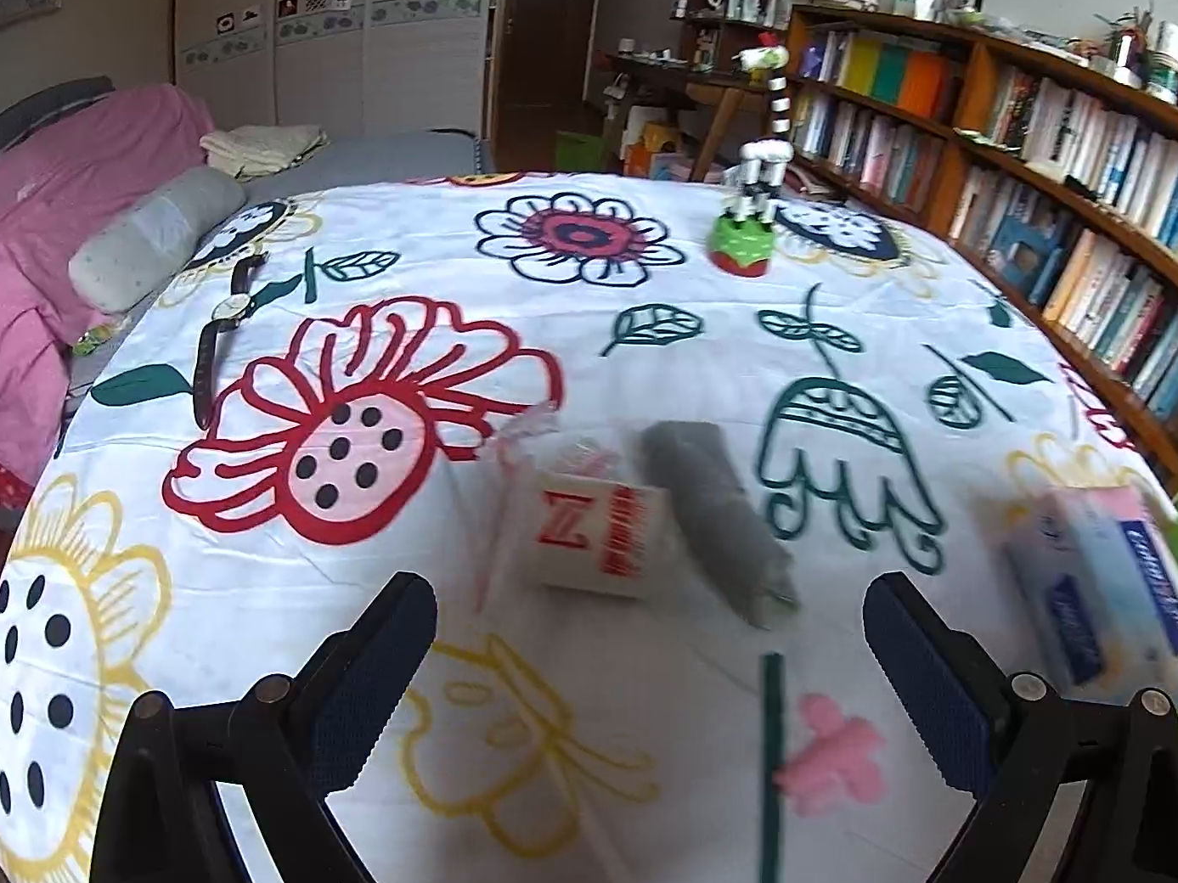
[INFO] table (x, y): (564, 761)
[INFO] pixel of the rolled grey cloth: (718, 515)
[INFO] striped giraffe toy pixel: (755, 184)
